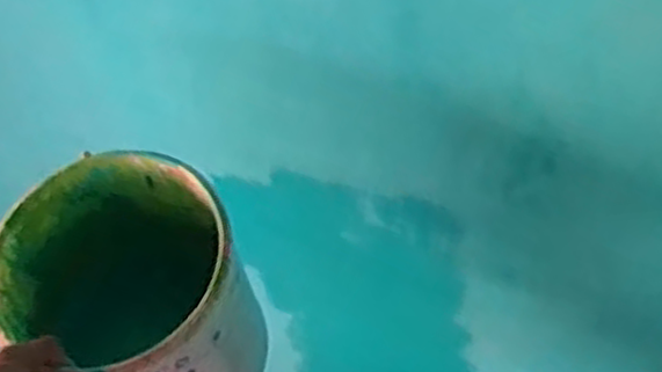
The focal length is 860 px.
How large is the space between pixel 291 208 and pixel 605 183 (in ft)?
1.207

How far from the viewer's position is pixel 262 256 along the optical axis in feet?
3.594

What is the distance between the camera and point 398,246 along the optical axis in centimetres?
94.9

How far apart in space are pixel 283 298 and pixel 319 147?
326 mm

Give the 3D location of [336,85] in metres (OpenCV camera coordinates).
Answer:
(0.005, -0.090, 0.776)

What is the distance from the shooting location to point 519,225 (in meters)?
0.830

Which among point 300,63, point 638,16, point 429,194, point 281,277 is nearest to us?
point 638,16

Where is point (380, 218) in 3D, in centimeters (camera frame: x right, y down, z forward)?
(5.3, 3.4, 91.1)

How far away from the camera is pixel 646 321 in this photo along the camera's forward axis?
0.866m

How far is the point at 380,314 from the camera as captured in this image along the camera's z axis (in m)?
1.131

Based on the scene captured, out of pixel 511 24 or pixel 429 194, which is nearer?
pixel 511 24

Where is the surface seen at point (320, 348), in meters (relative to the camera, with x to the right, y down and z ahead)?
(-0.016, 0.242, 1.276)

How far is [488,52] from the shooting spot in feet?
2.121

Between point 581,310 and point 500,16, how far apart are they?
1.356ft

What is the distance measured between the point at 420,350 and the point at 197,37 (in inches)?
22.94

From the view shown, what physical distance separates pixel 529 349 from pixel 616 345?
4.79 inches

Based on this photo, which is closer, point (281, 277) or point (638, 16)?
point (638, 16)

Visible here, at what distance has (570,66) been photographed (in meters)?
0.623

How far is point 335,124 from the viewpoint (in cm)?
83.3

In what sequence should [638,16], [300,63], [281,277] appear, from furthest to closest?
[281,277], [300,63], [638,16]

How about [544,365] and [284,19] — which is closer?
[284,19]

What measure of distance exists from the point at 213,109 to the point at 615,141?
40.2 cm

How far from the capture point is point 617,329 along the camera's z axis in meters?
0.897
